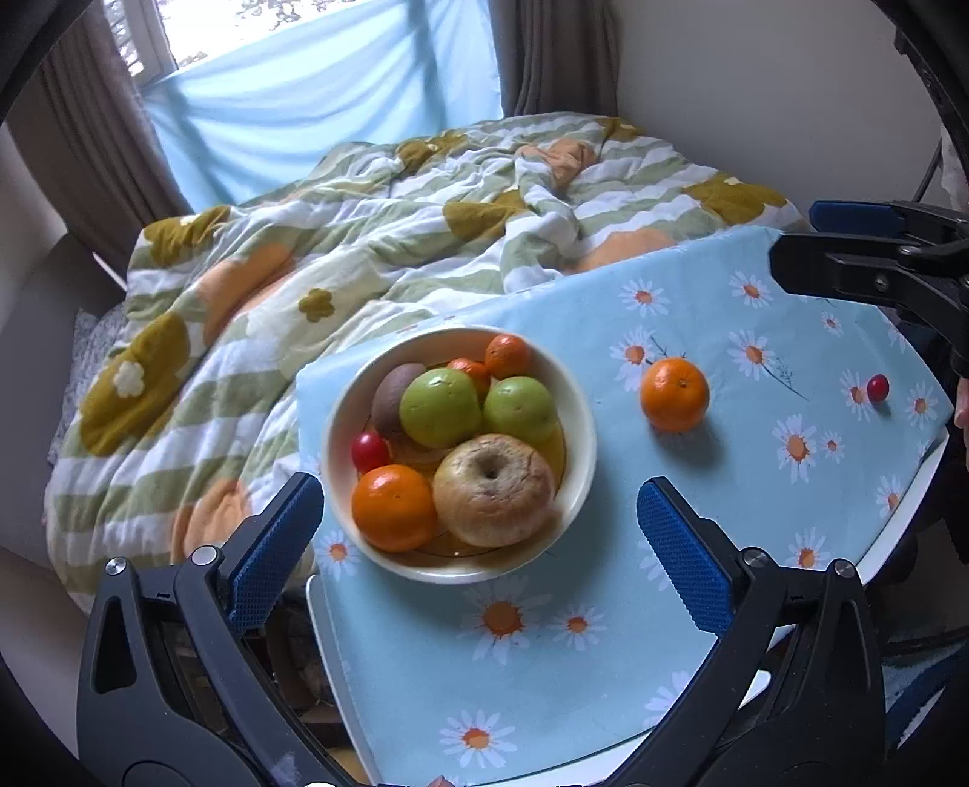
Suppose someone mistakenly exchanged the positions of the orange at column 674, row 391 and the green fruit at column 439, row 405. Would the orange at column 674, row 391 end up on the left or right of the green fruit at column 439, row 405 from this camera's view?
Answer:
left
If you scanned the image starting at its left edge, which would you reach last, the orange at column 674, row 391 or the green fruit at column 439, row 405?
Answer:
the orange
